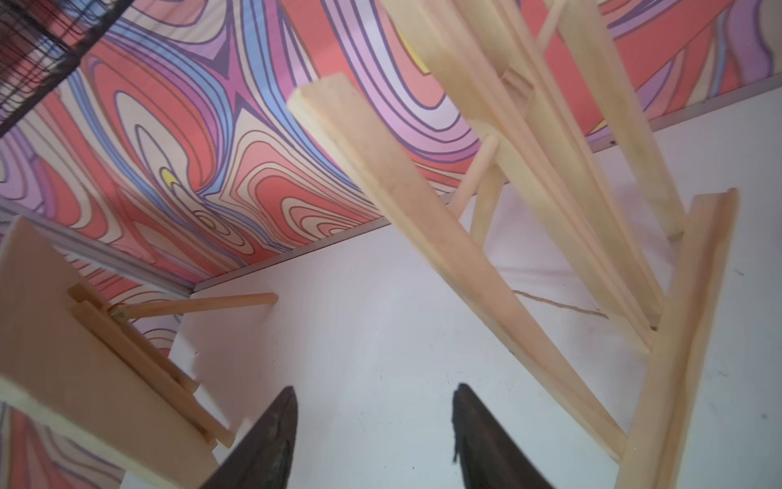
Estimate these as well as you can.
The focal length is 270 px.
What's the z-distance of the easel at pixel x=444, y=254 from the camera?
Somewhere near 3.8 inches.
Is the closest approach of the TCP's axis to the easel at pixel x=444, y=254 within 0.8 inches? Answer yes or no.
No
